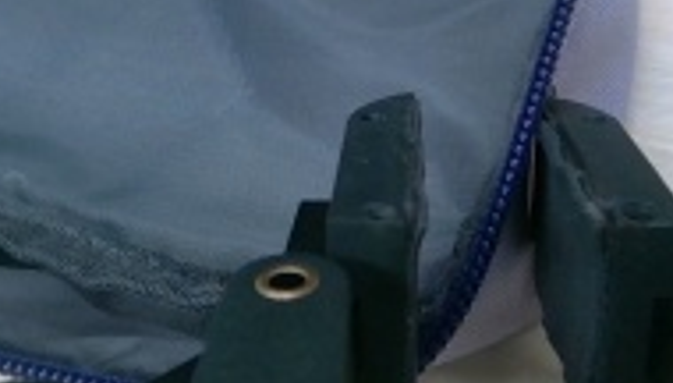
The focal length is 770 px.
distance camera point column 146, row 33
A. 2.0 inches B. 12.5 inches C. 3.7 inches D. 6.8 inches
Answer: D. 6.8 inches
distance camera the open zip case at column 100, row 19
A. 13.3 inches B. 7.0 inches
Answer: B. 7.0 inches
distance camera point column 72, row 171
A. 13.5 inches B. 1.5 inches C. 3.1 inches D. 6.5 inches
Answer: D. 6.5 inches
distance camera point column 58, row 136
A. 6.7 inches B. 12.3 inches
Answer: A. 6.7 inches
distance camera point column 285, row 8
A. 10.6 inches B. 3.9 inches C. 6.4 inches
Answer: C. 6.4 inches
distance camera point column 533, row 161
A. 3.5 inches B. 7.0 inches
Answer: A. 3.5 inches
